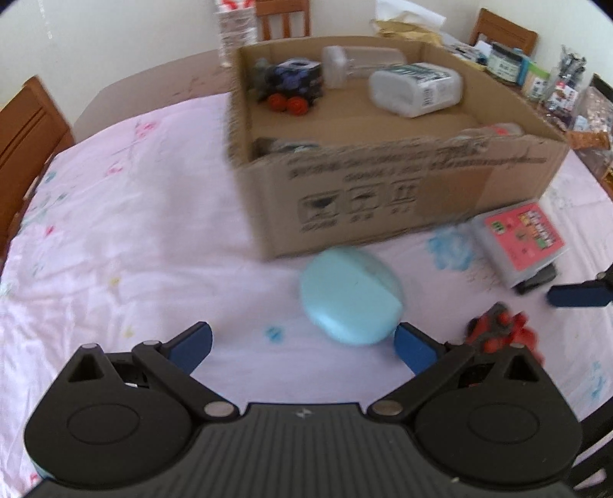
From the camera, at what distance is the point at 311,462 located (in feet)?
0.139

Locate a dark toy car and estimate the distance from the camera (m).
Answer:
(292, 82), 0.221 m

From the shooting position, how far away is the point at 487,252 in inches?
6.41

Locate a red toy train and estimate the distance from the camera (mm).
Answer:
(502,331), 118 mm

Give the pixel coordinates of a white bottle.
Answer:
[415,89]

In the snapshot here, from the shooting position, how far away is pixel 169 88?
0.358m

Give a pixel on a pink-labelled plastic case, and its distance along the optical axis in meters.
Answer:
(523, 239), 0.158 meters

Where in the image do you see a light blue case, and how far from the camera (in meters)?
(351, 297), 0.143 meters

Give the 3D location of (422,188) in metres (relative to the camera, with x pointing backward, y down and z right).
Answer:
(-0.147, -0.039, 0.066)

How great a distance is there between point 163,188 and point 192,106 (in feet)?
0.490

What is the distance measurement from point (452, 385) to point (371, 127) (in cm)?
22.5

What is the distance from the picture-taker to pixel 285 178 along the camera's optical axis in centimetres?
12.2

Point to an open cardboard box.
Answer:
(383,199)

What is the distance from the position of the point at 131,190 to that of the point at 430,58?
38.0 cm

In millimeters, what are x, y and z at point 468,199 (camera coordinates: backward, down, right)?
(-164, -39, 109)

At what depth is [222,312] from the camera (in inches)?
6.23

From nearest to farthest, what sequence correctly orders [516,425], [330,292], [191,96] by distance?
1. [516,425]
2. [330,292]
3. [191,96]

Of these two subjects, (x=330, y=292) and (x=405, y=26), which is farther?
(x=405, y=26)

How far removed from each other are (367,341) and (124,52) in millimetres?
1377

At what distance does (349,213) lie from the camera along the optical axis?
0.498 ft

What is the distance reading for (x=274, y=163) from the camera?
0.114 m

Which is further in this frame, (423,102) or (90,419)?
(423,102)

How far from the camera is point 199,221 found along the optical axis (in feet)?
0.636
